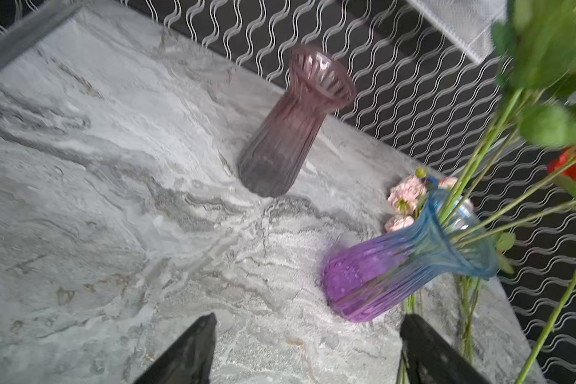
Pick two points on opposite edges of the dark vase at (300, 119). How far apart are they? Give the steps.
Real span ~ 22.1 cm
Edge pixels: (263, 196), (331, 57)
Apparent span = sqrt((331 - 263)**2 + (196 - 57)**2) = 155 px
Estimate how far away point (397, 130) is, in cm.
78.6
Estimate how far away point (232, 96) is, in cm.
52.5
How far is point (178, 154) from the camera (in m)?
0.387
